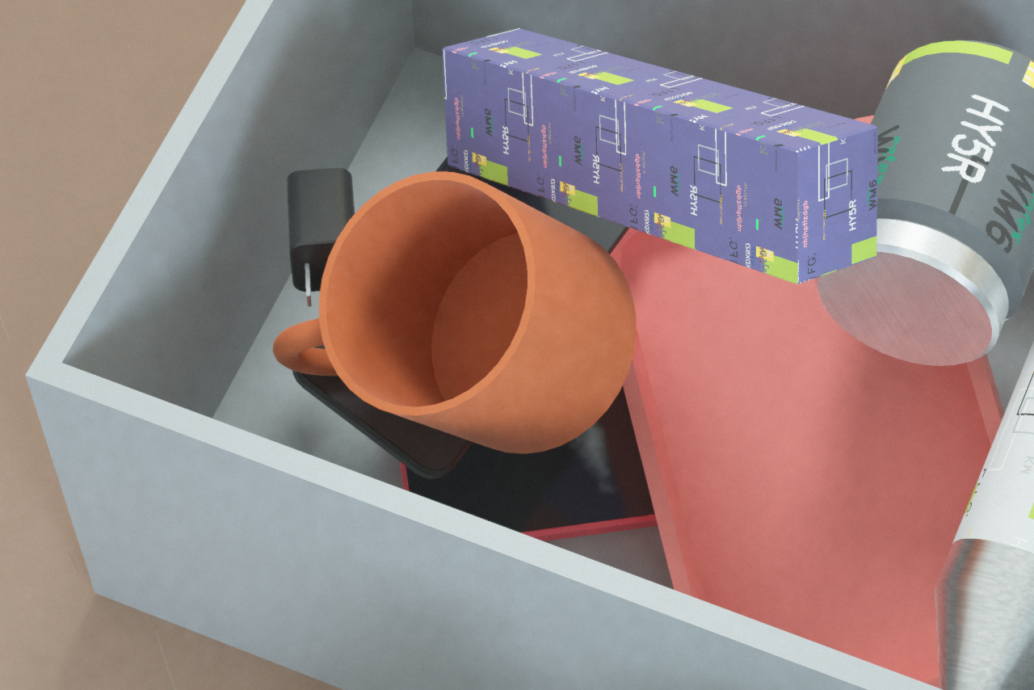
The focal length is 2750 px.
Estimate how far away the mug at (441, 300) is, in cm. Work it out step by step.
Actual size: about 11.5 cm
Edges: (331, 251), (623, 381)
Size in pixels = sqrt((623 - 331)^2 + (381 - 251)^2) = 320 px
Distance = focal length * actual size / size in pixels = 2750 * 11.5 / 320 = 98.8 cm
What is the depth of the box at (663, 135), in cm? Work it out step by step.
Actual size: about 5.9 cm
Edges: (638, 229), (680, 73)
Size in pixels = sqrt((680 - 638)^2 + (229 - 73)^2) = 162 px
Distance = focal length * actual size / size in pixels = 2750 * 5.9 / 162 = 100.2 cm
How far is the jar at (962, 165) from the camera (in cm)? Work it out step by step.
Actual size: about 11.9 cm
Edges: (894, 356), (1005, 47)
Size in pixels = sqrt((1005 - 894)^2 + (356 - 47)^2) = 328 px
Distance = focal length * actual size / size in pixels = 2750 * 11.9 / 328 = 99.8 cm
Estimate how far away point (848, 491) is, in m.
1.055
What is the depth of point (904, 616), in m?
1.036
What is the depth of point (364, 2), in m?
1.126
